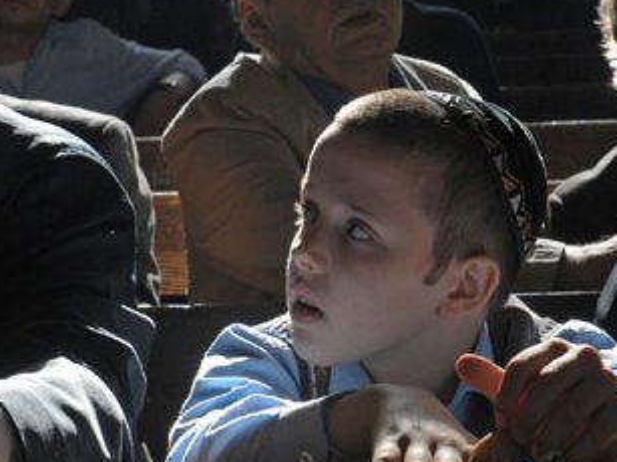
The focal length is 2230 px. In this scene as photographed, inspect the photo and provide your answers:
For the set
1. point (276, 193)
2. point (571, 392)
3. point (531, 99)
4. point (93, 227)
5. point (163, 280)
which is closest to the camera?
point (571, 392)

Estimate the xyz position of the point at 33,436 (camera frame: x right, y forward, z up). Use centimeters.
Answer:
(-30, 241, -22)

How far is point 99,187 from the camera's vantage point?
10.4ft

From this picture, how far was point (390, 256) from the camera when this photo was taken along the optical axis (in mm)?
2616

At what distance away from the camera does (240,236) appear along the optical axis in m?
4.47

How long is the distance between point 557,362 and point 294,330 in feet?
1.55

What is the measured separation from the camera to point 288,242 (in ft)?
14.6

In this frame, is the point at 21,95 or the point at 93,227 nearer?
the point at 93,227

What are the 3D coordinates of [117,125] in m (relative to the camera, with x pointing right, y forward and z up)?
(-0.43, 4.95, 0.24)

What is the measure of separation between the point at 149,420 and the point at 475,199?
3.91 feet

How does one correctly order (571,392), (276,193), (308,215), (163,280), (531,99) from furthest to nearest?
1. (531,99)
2. (163,280)
3. (276,193)
4. (308,215)
5. (571,392)

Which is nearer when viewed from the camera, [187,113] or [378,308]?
[378,308]

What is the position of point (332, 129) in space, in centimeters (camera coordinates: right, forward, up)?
(3, 268, 12)

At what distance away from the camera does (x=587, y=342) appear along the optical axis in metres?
2.81

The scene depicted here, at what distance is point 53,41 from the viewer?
6.51 m

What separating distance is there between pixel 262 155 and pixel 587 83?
4498mm

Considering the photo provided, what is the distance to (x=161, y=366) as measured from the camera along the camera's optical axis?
372 cm

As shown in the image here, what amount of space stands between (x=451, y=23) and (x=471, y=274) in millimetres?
4120

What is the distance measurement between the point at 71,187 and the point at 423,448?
3.80 ft

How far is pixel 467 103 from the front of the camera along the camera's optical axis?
274 centimetres

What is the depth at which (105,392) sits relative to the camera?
2.76 m

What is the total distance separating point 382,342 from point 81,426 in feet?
1.22
